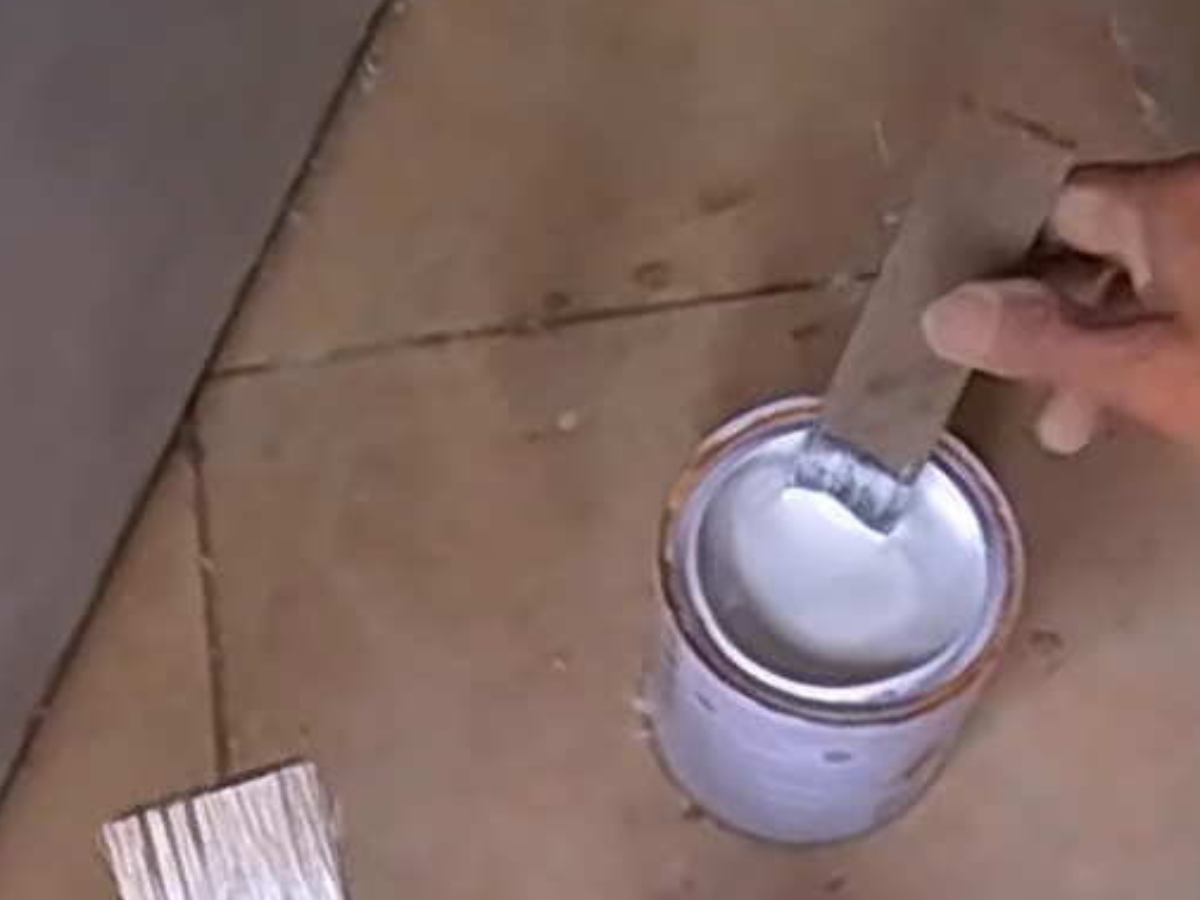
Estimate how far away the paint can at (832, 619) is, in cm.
55.0
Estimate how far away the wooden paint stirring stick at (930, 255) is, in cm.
48.3
